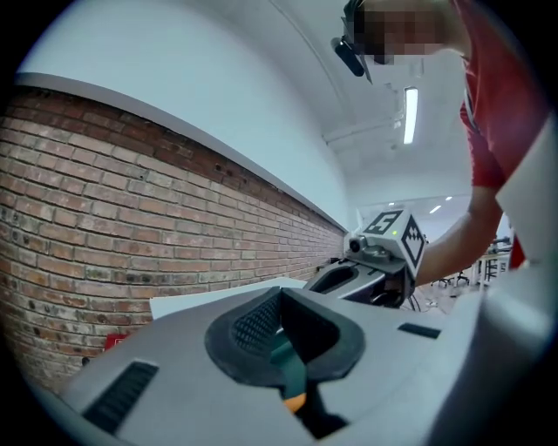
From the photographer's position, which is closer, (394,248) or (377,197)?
(394,248)

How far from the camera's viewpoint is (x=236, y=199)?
774 mm

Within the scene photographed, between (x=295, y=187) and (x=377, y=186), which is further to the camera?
(x=377, y=186)

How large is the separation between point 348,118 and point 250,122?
7.422 ft

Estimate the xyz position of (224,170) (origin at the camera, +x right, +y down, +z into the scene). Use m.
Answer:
(-0.320, -0.308, 0.709)

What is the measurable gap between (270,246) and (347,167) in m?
3.423

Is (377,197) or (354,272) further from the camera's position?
(377,197)

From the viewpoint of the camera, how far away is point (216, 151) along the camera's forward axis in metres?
0.619

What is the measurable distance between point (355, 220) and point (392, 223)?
11.573 ft

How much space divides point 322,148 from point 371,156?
189.2cm

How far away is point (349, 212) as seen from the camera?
3.260 meters

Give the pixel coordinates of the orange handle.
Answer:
(294, 402)

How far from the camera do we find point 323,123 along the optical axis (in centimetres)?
208.7

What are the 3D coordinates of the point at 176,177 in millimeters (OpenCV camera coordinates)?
(-474, -211, 501)

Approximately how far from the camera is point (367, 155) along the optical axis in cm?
272.5

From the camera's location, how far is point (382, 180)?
2812 mm

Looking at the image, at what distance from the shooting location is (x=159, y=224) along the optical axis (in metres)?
0.438

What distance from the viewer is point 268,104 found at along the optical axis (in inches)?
34.67
